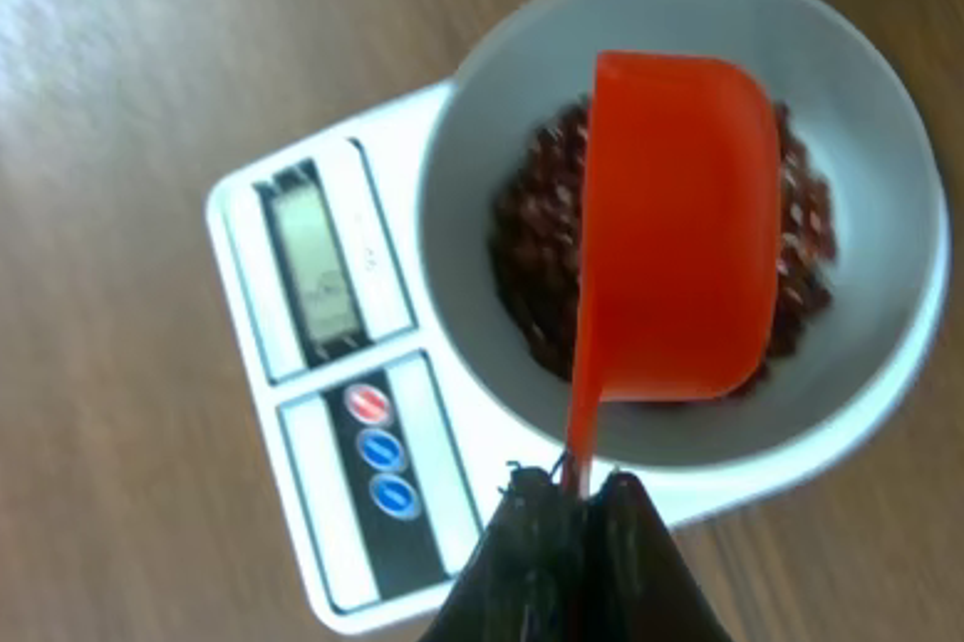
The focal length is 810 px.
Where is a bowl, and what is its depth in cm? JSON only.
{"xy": [672, 6], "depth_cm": 20.3}
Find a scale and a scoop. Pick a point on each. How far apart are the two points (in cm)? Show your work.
Scale: pixel (395, 442), depth ≈ 24.7 cm
Scoop: pixel (682, 132), depth ≈ 10.5 cm
Difference across the image ≈ 10.8 cm
Depth difference = 24.7 − 10.5 = 14.2 cm
Straight-line distance = √(difference across the image² + depth difference²) = √(10.8² + 14.2²) = 17.8 cm
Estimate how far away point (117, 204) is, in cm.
29.4
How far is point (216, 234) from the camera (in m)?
0.272
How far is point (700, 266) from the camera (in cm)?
10.1
